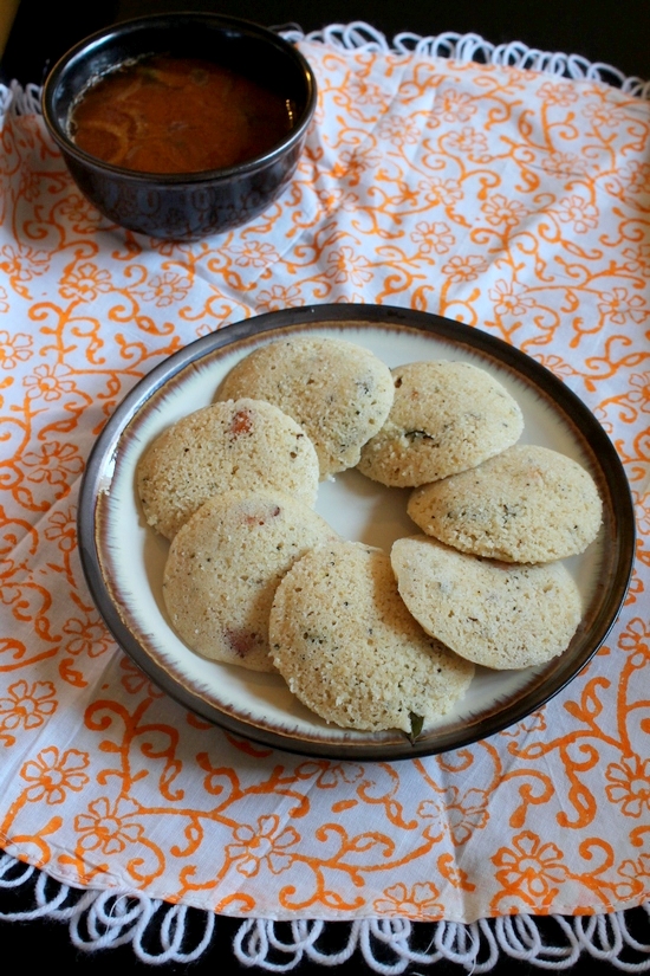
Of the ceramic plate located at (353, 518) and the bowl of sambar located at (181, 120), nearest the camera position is the ceramic plate.
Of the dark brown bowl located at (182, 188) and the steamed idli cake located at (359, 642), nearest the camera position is the steamed idli cake.
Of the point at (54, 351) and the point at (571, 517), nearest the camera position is the point at (571, 517).
